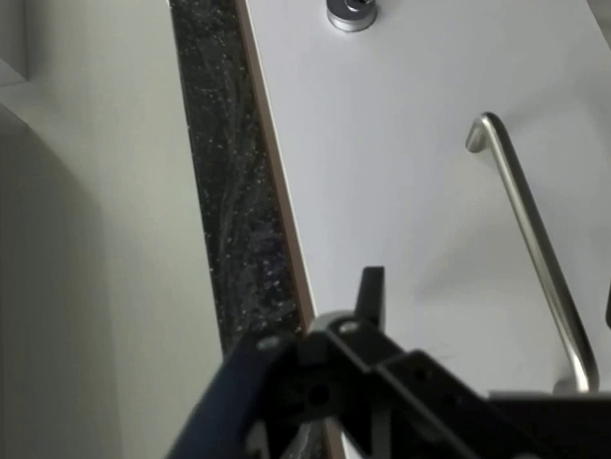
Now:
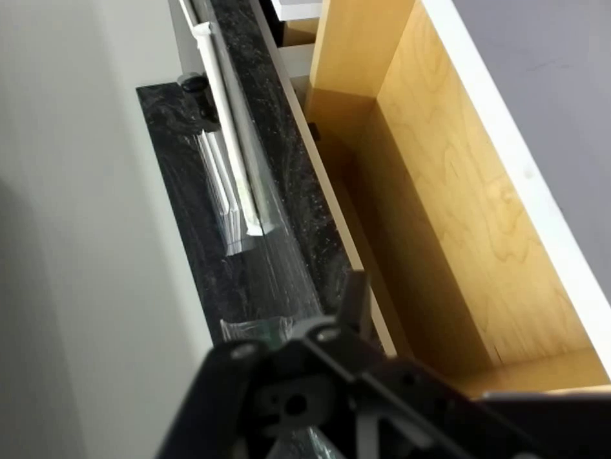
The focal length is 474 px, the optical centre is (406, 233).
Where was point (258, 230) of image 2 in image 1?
hidden
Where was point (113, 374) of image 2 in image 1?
[160, 402]
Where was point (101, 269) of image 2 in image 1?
[161, 282]
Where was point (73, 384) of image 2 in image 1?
[121, 408]
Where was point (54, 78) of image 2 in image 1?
[141, 74]
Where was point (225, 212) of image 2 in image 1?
hidden
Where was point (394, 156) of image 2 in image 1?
hidden
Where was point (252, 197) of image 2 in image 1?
hidden
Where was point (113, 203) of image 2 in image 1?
[181, 208]
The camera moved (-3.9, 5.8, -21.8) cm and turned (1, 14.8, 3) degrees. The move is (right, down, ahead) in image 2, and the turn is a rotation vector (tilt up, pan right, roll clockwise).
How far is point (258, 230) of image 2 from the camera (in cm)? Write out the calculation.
Match in image 1: hidden, so can't triangulate
Estimated depth ≈ 60.1 cm
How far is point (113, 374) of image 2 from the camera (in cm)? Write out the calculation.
Match in image 1: (160, 402)
Lens distortion: small
Corrected for the turn = (160, 402) rotated by (-1, -14.8, -3) degrees = (-15, 465)
Parallax in x = -15 − 113 = -128 px
Pixels from centre = -15 − 406 = -421 px
Depth = (focal length × move right − pixels from centre × move ahead) ÷ parallax = (474 × (-3.9) − (-421) × (-21.8)) ÷ (-128) = (-1848.6 − 9177.8) ÷ (-128) = -11026.4 ÷ (-128) = 86.1 cm
